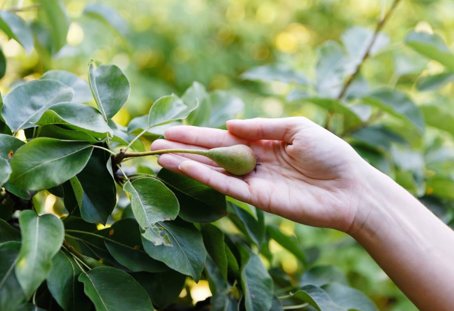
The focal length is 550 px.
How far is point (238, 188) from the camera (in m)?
0.49
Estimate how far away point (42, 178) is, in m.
0.41
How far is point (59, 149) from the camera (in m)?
0.42
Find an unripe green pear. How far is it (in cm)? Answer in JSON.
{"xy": [234, 159], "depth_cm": 48.8}
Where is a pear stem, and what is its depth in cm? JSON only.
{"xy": [155, 152], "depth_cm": 47.7}
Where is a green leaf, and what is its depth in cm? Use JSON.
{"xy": [37, 248], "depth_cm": 37.4}
